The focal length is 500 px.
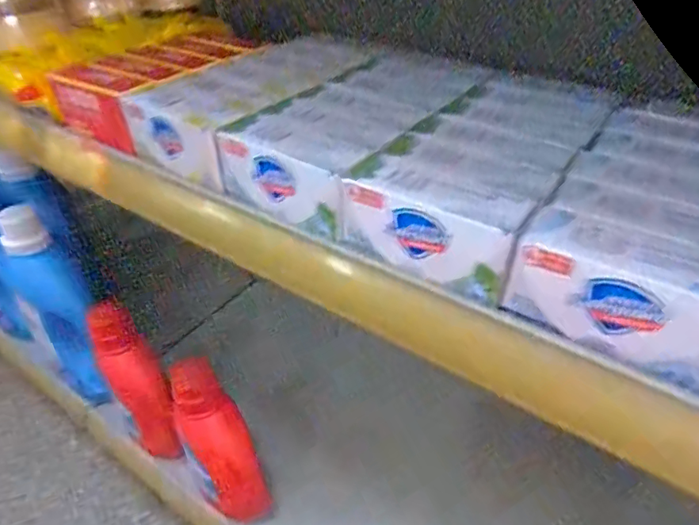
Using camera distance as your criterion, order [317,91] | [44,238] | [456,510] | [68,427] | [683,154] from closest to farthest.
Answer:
[683,154] < [317,91] < [456,510] < [44,238] < [68,427]

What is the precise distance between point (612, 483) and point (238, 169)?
540 millimetres

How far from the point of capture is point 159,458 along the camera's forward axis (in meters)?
0.71

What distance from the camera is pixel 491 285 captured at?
25.7 centimetres

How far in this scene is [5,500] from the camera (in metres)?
0.83

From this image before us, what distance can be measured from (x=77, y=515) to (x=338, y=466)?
1.507 feet

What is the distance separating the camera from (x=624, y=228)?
236mm

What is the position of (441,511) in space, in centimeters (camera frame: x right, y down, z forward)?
(11.3, 30.6, 61.8)

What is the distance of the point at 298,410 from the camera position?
2.344 ft

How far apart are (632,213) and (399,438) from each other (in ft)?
1.63

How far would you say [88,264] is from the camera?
711 millimetres

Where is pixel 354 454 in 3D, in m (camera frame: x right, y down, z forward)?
(0.007, 0.258, 0.674)

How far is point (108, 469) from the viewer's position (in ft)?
2.75

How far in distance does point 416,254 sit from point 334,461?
49.1cm

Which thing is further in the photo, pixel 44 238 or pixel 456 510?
pixel 44 238

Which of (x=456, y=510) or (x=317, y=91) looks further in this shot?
(x=456, y=510)

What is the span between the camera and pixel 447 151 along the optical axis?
0.30 meters

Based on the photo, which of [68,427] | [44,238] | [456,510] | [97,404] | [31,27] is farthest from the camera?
[68,427]

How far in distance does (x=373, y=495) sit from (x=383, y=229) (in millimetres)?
485

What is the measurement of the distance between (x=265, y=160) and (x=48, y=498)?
0.81 metres

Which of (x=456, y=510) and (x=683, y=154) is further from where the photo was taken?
(x=456, y=510)

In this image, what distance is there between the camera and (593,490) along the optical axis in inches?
22.53

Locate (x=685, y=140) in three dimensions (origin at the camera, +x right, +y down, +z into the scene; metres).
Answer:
(0.210, -0.076, 0.314)
